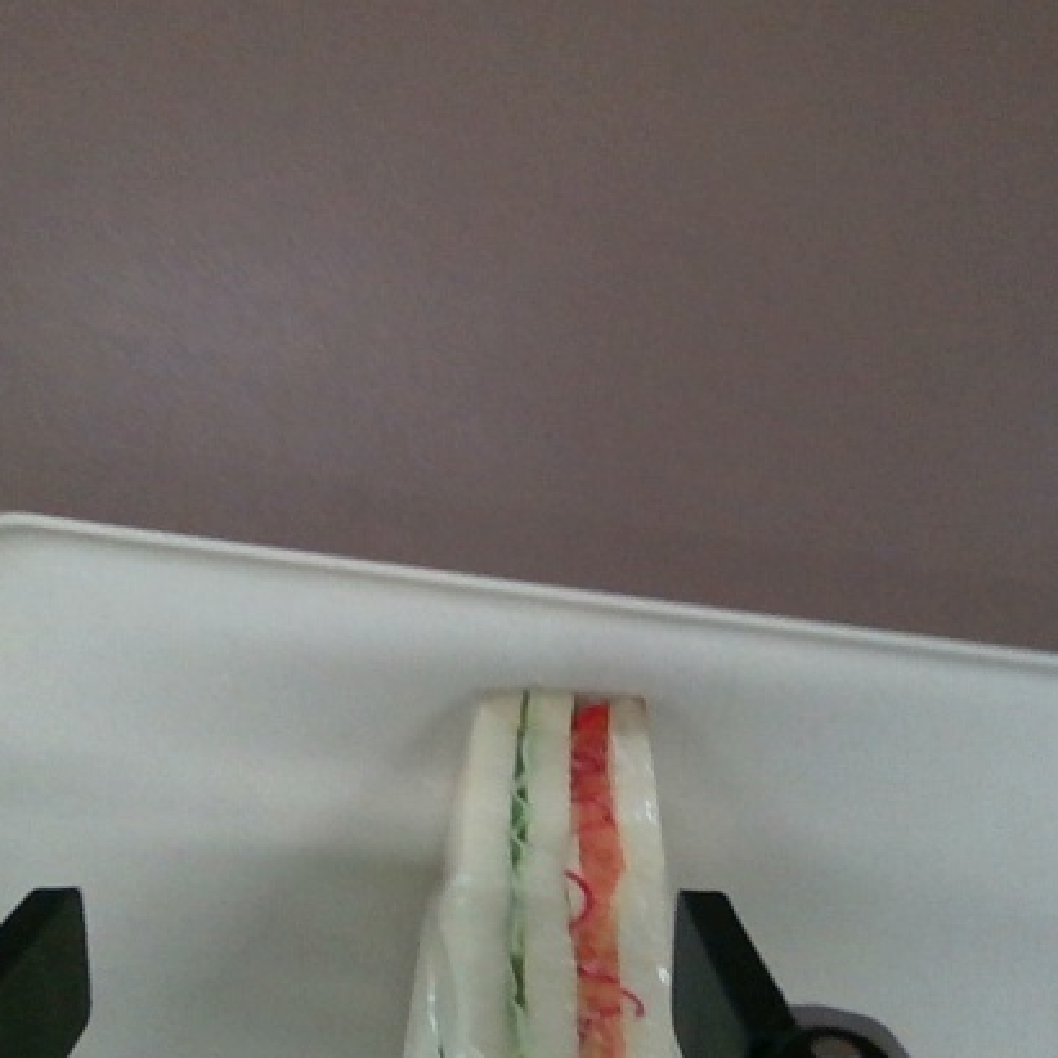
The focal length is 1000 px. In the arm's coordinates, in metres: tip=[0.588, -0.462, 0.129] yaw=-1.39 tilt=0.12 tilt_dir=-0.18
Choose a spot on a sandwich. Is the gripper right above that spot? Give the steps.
Sandwich: at (559, 933)
Spot straight below the gripper: (400, 745)
Error right in the image ~ 0.036 m
Error up in the image ~ -0.030 m
Image right, in the arm's axes = (cos(yaw), sin(yaw)) = (cos(-1.39), sin(-1.39)) = (0.180, -0.984)
Image up, in the arm's axes = (-sin(yaw), cos(yaw)) = (0.984, 0.180)
Move = error right * image right + error up * image up = 0.036 * (0.180, -0.984) + (-0.030) * (0.984, 0.180) = (-0.023, -0.041) m
Goal = tip + move = (0.588, -0.462) + (-0.023, -0.041) = (0.565, -0.503) m
Distance to move = sqrt((-0.023)**2 + (-0.041)**2) = 0.047 m
Lined up (within 0.02 m)? 0.047 >= 0.02, so no
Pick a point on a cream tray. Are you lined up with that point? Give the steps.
Cream tray: at (148, 727)
Spot straight below the gripper: (400, 745)
Error right in the image ~ -0.071 m
Error up in the image ~ 0.006 m
Image right, in the arm's axes = (cos(yaw), sin(yaw)) = (cos(-1.39), sin(-1.39)) = (0.180, -0.984)
Image up, in the arm's axes = (-sin(yaw), cos(yaw)) = (0.984, 0.180)
Move = error right * image right + error up * image up = -0.071 * (0.180, -0.984) + 0.006 * (0.984, 0.180) = (-0.007, 0.071) m
Goal = tip + move = (0.588, -0.462) + (-0.007, 0.071) = (0.581, -0.391) m
Distance to move = sqrt((-0.007)**2 + 0.071**2) = 0.071 m
Lined up (within 0.02 m)? 0.071 >= 0.02, so no
